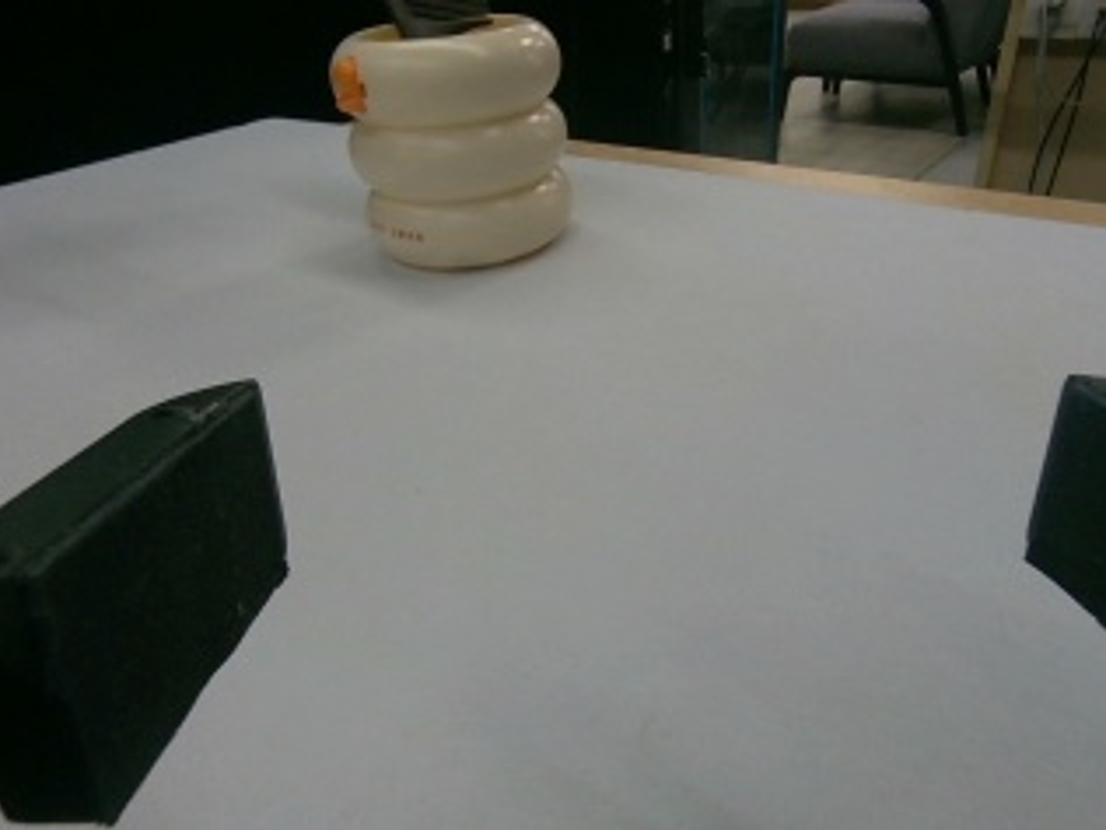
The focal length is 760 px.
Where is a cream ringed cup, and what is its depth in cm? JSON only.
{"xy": [456, 141], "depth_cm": 32.5}
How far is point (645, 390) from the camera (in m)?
0.264
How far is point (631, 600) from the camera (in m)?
0.184
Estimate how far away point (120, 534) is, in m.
0.062
